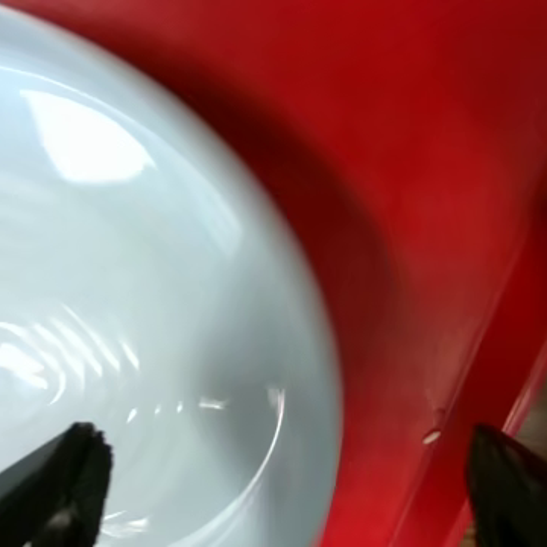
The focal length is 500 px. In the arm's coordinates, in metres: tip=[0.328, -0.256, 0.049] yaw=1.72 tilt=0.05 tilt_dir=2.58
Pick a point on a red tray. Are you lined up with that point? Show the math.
Red tray: at (447, 126)
Spot straight below the gripper: (278, 312)
Error right in the picture ≈ 0.043 m
Error up in the picture ≈ 0.054 m
Picture right, in the arm's axes = (cos(yaw), sin(yaw)) = (cos(1.72), sin(1.72)) = (-0.149, 0.989)
Picture up, in the arm's axes = (-sin(yaw), cos(yaw)) = (-0.989, -0.149)
Move = error right × picture right + error up × picture up = 0.043 × (-0.149, 0.989) + 0.054 × (-0.989, -0.149) = (-0.060, 0.034) m
Target = tip + move = (0.328, -0.256) + (-0.060, 0.034) = (0.268, -0.222) m
Distance to move = √((-0.060)² + 0.034²) = 0.069 m
Lined up (within 0.02 m)? 0.069 ≥ 0.02, so no
